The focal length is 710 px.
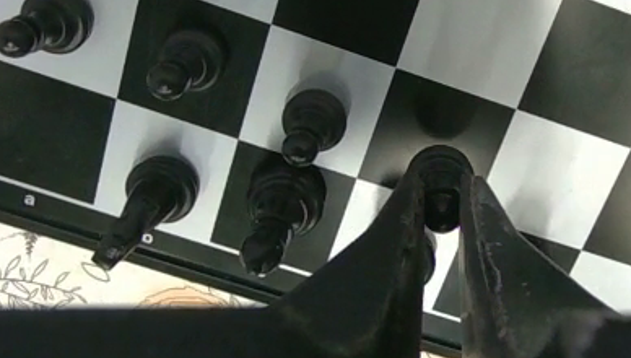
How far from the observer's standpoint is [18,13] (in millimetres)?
180

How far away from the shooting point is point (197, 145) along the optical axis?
187 millimetres

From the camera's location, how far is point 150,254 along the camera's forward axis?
0.204m

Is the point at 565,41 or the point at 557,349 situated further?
the point at 565,41

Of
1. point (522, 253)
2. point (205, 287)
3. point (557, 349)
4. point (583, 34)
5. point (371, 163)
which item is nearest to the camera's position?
point (557, 349)

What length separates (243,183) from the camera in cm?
19.0

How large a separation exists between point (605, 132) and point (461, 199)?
0.063m

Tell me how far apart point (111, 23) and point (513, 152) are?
4.04 inches

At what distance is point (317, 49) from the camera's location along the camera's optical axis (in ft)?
0.559

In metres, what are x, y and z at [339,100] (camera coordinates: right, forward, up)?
(0.006, 0.175, 0.020)

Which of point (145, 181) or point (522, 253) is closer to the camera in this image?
point (522, 253)

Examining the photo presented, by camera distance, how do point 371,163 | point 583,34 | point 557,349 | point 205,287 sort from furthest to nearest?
point 205,287 → point 371,163 → point 583,34 → point 557,349

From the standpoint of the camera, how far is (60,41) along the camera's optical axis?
173 mm

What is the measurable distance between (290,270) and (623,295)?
3.61 inches

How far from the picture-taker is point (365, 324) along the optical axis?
7.5 cm

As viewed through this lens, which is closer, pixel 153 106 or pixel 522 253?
pixel 522 253

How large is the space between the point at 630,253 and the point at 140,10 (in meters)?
0.139

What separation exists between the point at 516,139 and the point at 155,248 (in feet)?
0.332

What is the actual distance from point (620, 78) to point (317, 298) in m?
0.112

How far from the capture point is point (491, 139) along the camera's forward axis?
172 mm

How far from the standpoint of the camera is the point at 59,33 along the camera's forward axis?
171 mm

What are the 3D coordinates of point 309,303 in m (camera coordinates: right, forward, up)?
(0.000, 0.083, -0.014)

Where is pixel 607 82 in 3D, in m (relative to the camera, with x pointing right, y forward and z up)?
(0.071, 0.161, 0.023)
